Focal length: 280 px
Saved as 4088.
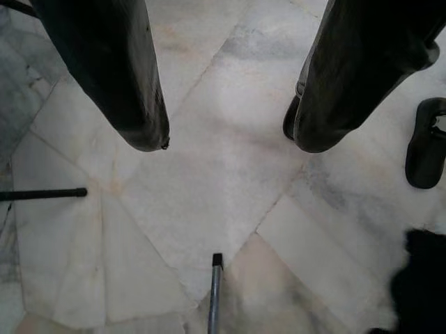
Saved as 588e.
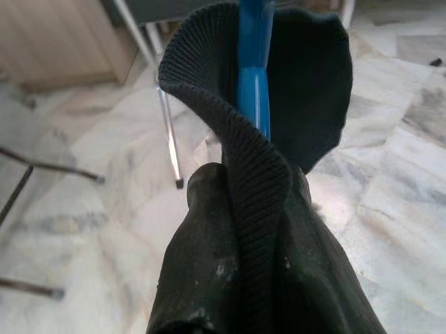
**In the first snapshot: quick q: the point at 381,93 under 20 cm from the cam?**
yes

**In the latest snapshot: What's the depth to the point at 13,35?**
107.6 cm

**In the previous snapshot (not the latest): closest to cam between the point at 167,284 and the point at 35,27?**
the point at 167,284

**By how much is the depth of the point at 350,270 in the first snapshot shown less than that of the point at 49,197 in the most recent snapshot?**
37.3 cm

